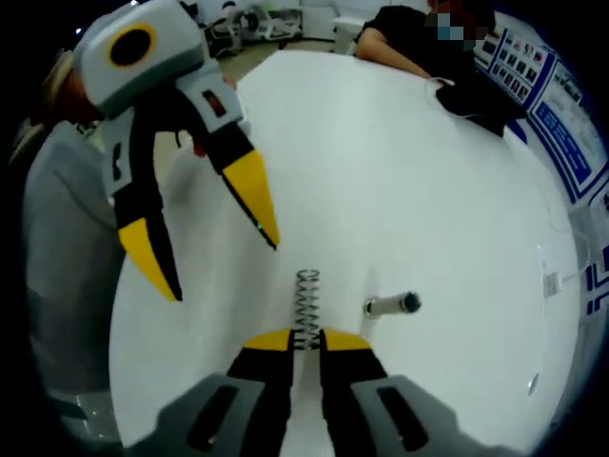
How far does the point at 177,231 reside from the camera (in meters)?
0.155

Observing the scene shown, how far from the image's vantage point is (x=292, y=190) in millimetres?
173

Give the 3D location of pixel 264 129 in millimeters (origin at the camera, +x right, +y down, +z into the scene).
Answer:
(-51, -122, 206)

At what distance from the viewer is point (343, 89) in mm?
256

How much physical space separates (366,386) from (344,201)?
0.145 metres

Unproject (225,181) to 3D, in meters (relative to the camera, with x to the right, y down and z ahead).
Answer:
(-0.040, -0.026, 0.090)

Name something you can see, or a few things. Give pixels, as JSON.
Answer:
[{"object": "spring", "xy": [306, 303]}]

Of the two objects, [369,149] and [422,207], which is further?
[369,149]

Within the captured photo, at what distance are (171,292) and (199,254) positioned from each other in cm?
7.0

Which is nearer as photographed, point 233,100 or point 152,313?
point 233,100

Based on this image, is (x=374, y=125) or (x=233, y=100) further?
(x=374, y=125)

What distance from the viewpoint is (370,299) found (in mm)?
140

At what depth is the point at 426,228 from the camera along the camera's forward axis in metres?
0.164

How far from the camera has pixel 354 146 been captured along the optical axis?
0.199 meters

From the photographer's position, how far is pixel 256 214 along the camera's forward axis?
9.3 cm

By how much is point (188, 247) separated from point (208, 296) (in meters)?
0.047

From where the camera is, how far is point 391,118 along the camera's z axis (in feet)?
0.752

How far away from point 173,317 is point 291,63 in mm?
473
